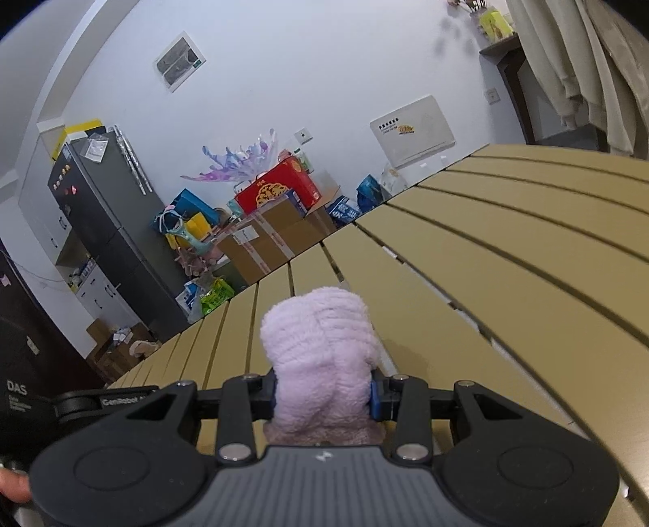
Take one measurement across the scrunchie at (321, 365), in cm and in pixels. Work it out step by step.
Real size ≈ 4.2 cm
Edges: (273, 367), (378, 365)
Size in the image = sqrt((378 - 273)^2 + (367 - 365)^2) = 105 px
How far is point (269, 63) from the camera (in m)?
1.465
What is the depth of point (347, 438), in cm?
10.6
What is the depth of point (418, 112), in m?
1.498
